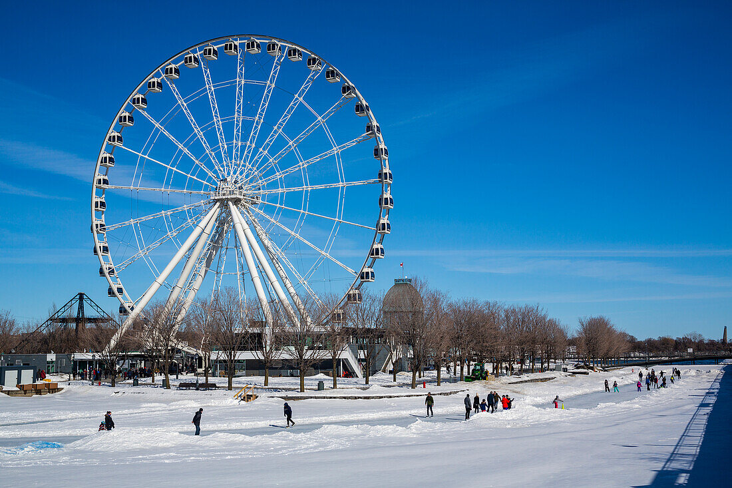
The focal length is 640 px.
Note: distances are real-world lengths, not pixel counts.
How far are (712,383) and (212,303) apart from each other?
58.8 m

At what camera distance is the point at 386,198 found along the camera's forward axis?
51.3 meters

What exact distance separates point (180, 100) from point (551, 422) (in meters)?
36.2

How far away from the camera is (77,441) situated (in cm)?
2488

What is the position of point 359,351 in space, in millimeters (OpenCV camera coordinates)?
(-799, 12334, 73688)

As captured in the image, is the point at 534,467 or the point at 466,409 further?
the point at 466,409

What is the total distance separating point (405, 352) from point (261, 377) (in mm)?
17530

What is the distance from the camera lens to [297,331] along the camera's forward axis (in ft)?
165

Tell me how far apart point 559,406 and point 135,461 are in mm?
29366

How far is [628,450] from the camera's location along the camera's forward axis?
2362cm

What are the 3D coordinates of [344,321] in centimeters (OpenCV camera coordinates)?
(-189, 679, 5619)

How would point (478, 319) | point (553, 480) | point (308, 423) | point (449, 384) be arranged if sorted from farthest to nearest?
point (478, 319) → point (449, 384) → point (308, 423) → point (553, 480)

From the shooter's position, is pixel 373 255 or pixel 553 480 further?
pixel 373 255

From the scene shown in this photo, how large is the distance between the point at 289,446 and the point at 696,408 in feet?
102

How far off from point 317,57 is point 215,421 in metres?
31.2

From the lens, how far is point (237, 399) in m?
42.0

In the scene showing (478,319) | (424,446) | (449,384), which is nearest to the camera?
(424,446)

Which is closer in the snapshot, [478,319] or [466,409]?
[466,409]

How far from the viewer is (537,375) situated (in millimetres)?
78875

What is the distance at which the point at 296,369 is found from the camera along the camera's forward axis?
2800 inches

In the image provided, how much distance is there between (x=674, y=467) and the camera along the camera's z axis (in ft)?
66.1

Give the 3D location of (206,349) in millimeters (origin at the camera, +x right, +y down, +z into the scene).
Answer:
(-14128, 9320, 57094)

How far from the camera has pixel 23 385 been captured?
4700 centimetres
